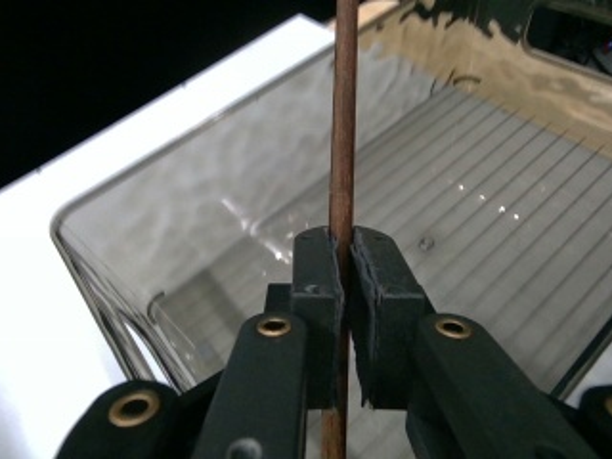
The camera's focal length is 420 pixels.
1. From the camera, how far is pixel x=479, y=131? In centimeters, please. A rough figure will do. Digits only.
25
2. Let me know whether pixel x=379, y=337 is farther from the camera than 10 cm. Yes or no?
no
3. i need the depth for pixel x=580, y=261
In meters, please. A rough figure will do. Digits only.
0.19
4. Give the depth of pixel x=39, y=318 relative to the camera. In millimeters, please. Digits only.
220
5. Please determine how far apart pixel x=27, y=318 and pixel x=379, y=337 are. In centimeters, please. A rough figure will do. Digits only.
22
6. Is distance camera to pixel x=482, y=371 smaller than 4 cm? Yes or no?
no
